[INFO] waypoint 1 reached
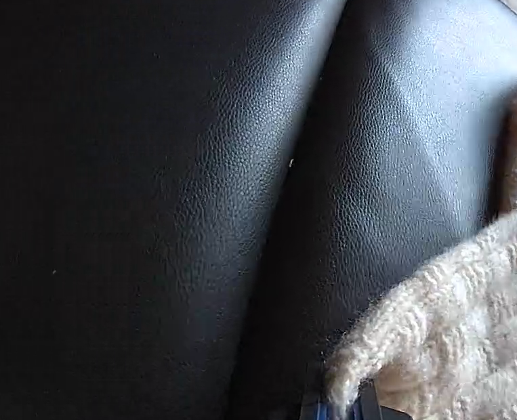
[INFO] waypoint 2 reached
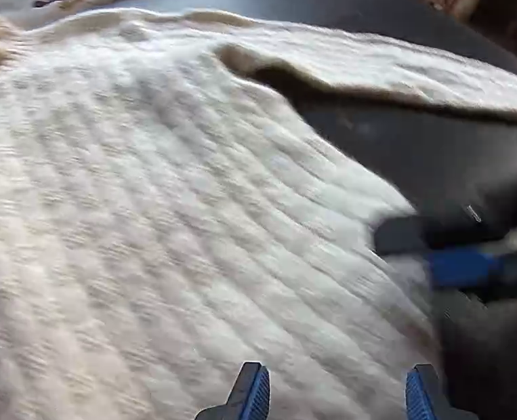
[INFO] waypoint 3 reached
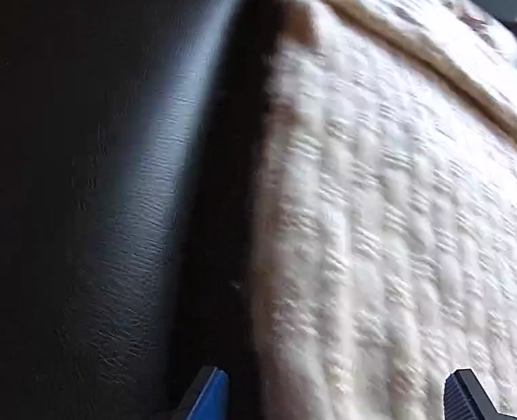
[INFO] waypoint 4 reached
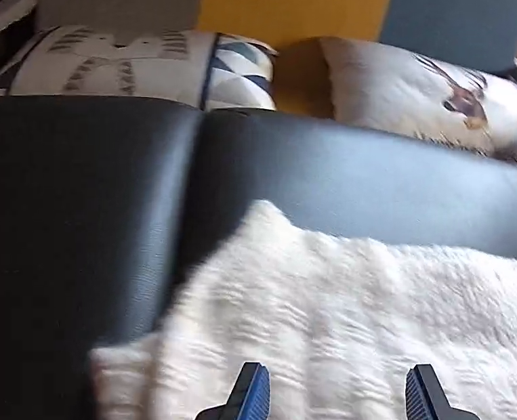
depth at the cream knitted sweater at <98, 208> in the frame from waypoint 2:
0.214 metres
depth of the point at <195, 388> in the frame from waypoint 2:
0.162 metres
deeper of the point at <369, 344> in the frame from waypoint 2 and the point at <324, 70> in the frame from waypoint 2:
the point at <324, 70> in the frame from waypoint 2
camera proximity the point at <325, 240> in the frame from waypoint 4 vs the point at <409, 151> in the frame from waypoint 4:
the point at <325, 240> in the frame from waypoint 4
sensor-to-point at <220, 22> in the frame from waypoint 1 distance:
0.219 metres
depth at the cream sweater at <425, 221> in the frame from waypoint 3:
0.187 metres
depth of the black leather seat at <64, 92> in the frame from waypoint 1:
0.178 metres
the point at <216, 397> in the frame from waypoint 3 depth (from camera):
0.105 metres
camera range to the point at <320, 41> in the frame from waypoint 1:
0.239 metres
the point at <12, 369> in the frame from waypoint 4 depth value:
0.176 metres
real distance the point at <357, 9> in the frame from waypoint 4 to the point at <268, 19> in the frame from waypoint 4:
0.185 metres
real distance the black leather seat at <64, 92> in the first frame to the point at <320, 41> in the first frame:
0.148 metres
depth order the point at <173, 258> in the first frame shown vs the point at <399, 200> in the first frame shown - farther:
the point at <399, 200> in the first frame shown
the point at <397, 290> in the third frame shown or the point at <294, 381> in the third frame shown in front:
the point at <294, 381> in the third frame shown
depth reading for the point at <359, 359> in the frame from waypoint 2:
0.171 metres
